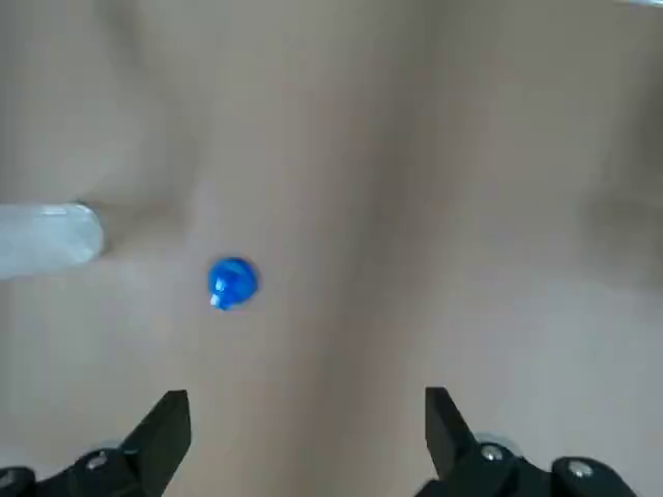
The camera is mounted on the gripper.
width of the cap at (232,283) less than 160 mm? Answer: yep
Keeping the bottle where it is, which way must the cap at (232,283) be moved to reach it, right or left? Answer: left
